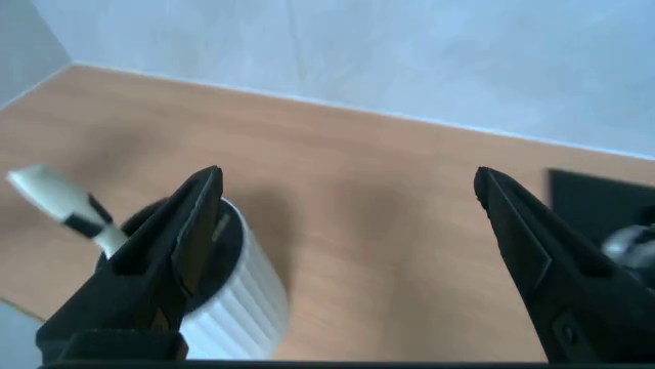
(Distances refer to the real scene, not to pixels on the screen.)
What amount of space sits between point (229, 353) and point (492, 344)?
0.318m

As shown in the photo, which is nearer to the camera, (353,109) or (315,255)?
(315,255)

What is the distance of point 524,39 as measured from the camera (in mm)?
532

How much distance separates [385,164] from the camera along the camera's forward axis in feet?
2.078

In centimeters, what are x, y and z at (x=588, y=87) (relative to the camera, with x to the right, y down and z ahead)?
(43.6, -15.5, 55.2)

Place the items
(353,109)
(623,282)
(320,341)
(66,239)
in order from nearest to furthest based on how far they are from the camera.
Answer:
(623,282), (320,341), (66,239), (353,109)

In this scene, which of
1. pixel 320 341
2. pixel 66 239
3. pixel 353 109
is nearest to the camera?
pixel 320 341

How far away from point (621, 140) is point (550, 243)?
70.8 centimetres

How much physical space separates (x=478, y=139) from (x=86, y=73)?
3.504 feet

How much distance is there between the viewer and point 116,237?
305 millimetres

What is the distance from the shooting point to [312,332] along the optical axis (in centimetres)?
44.5

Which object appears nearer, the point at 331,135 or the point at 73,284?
the point at 73,284

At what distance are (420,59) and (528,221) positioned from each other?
1.926 ft

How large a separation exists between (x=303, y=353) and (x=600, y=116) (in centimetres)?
62.3

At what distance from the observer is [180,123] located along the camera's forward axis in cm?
77.5

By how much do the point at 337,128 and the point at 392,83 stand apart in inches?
5.61

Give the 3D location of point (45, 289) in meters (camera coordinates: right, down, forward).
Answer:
(-0.436, 0.169, 0.522)

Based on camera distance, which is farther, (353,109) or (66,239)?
(353,109)

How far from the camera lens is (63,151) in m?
0.752

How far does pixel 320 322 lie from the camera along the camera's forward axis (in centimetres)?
45.3

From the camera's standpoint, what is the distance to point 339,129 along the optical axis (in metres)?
0.705

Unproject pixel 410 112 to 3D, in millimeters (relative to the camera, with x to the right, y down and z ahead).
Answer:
(179, -145, 704)

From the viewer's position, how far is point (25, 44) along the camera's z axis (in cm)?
90.0
